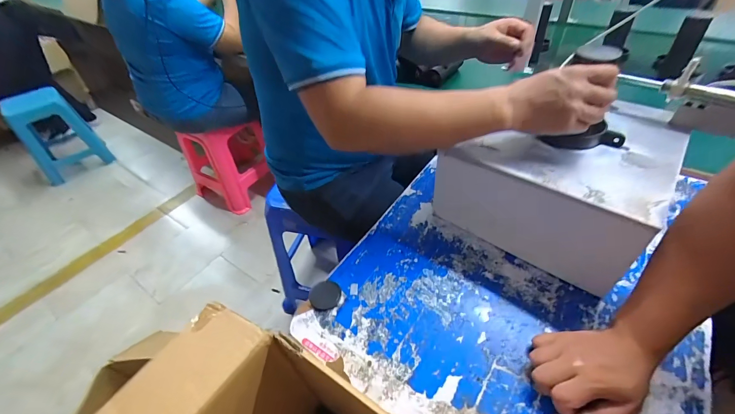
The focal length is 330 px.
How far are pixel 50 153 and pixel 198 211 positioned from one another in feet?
3.459

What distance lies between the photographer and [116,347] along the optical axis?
3.906 ft

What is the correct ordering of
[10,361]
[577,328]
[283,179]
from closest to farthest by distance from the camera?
[577,328], [283,179], [10,361]

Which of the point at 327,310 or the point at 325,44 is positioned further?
the point at 327,310

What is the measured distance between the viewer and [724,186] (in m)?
0.357

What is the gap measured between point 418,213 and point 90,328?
1459 millimetres

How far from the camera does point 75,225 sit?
5.617ft

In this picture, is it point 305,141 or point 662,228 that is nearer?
point 662,228

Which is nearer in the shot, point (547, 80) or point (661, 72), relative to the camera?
point (547, 80)

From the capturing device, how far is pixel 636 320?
0.399 m

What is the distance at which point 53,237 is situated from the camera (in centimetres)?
168.1

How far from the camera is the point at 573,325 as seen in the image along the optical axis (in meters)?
0.467

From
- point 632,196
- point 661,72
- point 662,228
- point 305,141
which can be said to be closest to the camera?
point 662,228

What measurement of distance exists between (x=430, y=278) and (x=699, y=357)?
35.4 centimetres

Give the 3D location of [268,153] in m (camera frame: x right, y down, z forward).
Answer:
(-0.234, -0.127, 0.777)

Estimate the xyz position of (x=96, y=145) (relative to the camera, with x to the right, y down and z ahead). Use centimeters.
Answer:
(-162.5, -36.6, 196.2)

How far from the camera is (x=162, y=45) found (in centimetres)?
109.5

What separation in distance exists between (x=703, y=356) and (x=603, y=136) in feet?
1.035

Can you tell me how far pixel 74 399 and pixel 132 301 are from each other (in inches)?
16.75

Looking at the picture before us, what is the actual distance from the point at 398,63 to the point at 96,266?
5.190ft

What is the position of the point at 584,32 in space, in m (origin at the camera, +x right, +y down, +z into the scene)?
(0.936, -0.755, 1.414)

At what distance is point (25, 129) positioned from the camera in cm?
181.0

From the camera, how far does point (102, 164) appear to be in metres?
2.088
